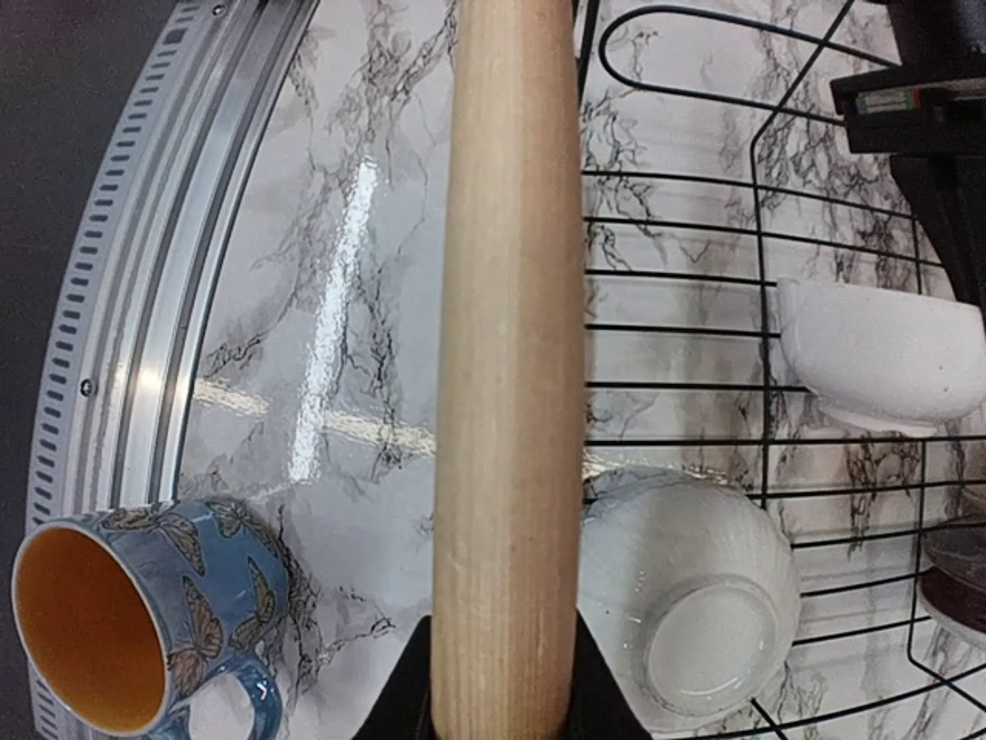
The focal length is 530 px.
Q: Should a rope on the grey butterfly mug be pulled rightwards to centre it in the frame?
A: yes
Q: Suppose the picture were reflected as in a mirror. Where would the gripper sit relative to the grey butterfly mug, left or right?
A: left
